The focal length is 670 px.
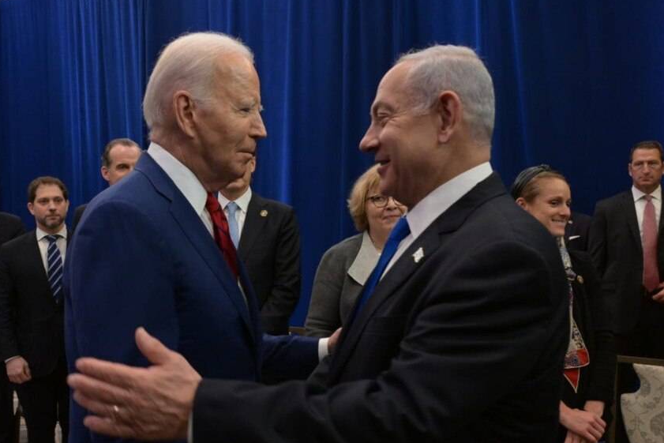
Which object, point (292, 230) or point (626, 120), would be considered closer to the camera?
point (292, 230)

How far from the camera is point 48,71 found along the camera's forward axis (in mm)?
7558

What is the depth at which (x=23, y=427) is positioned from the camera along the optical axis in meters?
4.63

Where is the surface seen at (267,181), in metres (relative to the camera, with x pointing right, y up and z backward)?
(-0.58, 0.36, -5.98)

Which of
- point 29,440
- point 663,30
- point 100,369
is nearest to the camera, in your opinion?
point 100,369

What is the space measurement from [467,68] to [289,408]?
2.25 ft

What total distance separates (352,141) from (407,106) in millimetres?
4208

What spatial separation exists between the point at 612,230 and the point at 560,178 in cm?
199

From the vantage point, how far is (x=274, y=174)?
5.95m

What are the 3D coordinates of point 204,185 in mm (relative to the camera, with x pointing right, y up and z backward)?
(-261, 74, -1354)

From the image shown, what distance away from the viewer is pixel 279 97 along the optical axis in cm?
591

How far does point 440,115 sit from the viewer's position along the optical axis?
1227 millimetres

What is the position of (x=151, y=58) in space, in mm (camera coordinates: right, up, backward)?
(-1817, 1632, -6678)

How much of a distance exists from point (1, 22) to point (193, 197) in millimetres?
7866

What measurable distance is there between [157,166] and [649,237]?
365 cm

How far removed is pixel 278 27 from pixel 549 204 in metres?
4.09

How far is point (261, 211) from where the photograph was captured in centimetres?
331

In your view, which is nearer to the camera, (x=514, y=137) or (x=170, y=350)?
(x=170, y=350)

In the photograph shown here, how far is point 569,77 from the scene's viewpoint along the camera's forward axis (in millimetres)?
4678

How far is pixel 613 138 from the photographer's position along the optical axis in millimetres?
4591

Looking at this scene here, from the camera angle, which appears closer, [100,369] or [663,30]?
[100,369]

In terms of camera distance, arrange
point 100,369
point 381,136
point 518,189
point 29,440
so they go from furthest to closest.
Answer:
1. point 29,440
2. point 518,189
3. point 381,136
4. point 100,369

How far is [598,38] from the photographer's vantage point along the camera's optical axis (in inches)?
181
